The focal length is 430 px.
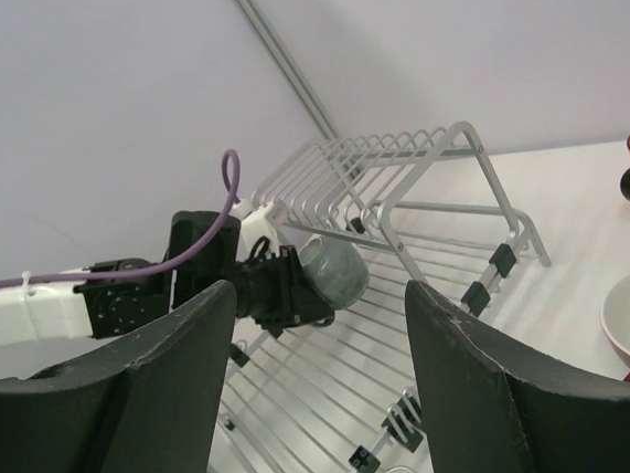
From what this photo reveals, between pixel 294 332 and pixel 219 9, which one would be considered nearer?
pixel 294 332

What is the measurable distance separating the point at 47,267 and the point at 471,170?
772 mm

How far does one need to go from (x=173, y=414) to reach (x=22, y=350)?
789 mm

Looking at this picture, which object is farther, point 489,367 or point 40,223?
point 40,223

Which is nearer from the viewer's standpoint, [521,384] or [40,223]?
[521,384]

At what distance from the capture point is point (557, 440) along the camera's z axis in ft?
0.176

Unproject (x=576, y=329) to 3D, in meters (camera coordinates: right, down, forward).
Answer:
(0.283, 0.101, 0.455)

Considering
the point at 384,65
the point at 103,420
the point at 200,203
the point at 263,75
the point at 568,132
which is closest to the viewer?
the point at 103,420

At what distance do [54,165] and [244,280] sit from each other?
474 millimetres

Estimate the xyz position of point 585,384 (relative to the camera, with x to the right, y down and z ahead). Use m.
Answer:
(0.042, 0.023, 0.066)

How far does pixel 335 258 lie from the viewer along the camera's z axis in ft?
1.863

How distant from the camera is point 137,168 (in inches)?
32.08

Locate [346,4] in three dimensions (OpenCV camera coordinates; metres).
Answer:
(0.059, -0.423, 0.779)

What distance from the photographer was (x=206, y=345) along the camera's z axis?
114 millimetres

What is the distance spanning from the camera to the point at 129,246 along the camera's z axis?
0.811m

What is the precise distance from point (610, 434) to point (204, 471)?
100mm

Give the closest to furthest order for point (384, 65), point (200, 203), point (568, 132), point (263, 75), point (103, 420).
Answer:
point (103, 420) → point (568, 132) → point (384, 65) → point (200, 203) → point (263, 75)

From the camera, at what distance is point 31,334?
0.407 meters

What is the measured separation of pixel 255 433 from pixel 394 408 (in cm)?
27.1

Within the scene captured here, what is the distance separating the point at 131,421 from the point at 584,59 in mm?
722

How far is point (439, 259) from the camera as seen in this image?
2.196 feet

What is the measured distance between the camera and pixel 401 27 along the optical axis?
740 millimetres

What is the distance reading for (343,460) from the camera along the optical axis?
499mm
